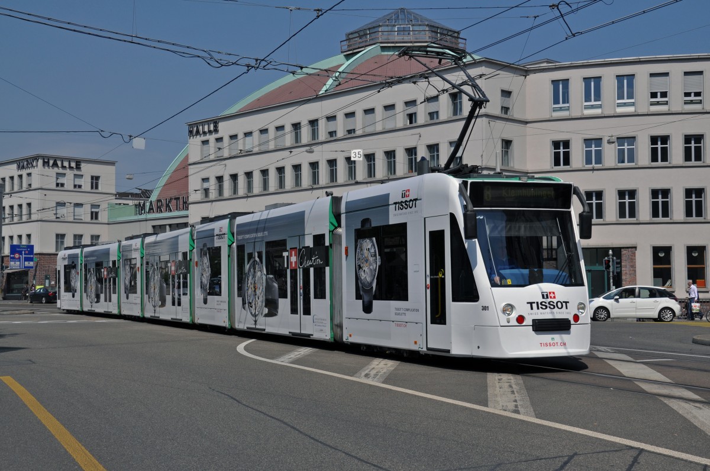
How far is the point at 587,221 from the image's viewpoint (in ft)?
40.4

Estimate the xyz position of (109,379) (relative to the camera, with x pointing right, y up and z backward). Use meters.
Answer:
(-3.47, -2.04, -11.45)

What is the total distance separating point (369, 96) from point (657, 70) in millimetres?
16519

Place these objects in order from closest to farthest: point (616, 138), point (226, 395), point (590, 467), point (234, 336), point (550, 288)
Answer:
1. point (590, 467)
2. point (226, 395)
3. point (550, 288)
4. point (234, 336)
5. point (616, 138)

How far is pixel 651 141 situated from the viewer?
4622 centimetres

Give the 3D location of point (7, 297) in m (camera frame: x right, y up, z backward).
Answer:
(-33.71, -6.00, -78.44)

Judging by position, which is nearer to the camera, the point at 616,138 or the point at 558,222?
the point at 558,222

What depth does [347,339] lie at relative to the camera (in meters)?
15.2

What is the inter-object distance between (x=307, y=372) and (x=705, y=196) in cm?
3937

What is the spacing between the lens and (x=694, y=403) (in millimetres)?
8953

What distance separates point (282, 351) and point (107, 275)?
19255 millimetres

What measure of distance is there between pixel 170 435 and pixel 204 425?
51cm

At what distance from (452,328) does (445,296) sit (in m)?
0.51

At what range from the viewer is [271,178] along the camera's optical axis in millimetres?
60875

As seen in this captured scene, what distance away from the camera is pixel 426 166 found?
583 inches

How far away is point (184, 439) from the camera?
7.26m

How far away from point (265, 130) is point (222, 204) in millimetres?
7755

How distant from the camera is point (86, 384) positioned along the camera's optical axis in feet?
36.1

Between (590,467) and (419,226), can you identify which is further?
(419,226)

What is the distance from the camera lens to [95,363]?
13.7 metres

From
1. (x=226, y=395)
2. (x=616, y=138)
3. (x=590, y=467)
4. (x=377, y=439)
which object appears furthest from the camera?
(x=616, y=138)

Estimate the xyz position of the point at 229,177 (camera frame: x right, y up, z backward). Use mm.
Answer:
(-9997, 4587, -64312)

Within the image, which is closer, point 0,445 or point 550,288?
point 0,445
